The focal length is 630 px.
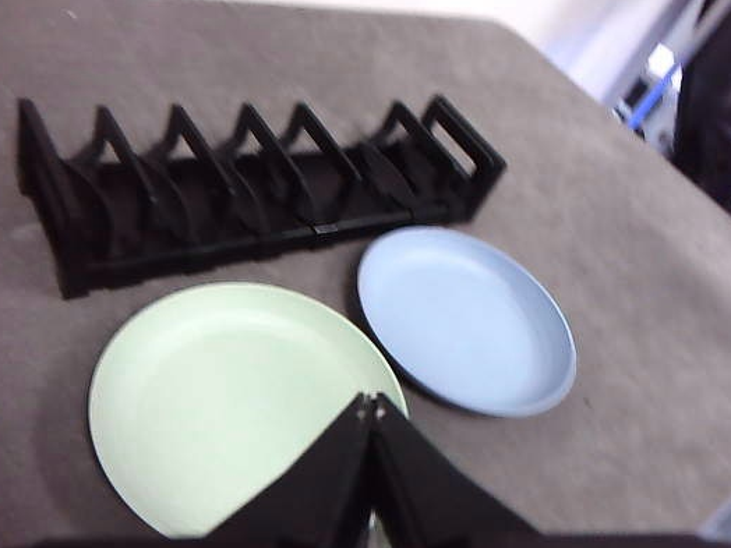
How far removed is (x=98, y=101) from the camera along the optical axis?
1.911 feet

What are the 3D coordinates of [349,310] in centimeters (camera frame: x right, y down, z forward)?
(-1.3, 3.0, 51.7)

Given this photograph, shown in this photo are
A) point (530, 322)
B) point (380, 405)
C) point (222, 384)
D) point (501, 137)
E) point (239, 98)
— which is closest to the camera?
point (380, 405)

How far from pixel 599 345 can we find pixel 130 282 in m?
0.419

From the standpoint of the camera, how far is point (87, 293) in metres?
0.437

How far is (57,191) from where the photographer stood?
403mm

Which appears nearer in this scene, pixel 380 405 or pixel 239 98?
pixel 380 405

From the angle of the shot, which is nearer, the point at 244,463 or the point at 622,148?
the point at 244,463

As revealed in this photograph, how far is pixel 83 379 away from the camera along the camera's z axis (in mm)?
395

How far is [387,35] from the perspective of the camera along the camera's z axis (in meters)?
0.911

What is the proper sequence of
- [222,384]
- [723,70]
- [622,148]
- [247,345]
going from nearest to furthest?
[222,384] → [247,345] → [622,148] → [723,70]

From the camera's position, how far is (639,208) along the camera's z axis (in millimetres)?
820

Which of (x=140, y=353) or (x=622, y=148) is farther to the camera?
(x=622, y=148)

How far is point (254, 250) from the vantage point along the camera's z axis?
505 millimetres

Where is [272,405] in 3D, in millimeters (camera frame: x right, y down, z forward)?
(-62, 89, 425)

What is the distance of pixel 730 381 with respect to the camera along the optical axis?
0.630m

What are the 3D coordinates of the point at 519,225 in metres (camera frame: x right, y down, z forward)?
(0.168, -0.053, 0.691)

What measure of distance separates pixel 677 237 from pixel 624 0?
0.739 metres

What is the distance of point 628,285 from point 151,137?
1.663 ft

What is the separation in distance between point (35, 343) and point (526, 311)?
401 millimetres

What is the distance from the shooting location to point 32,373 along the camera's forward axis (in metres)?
0.388

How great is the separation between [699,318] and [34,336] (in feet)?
2.101

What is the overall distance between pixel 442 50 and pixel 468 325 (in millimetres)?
546
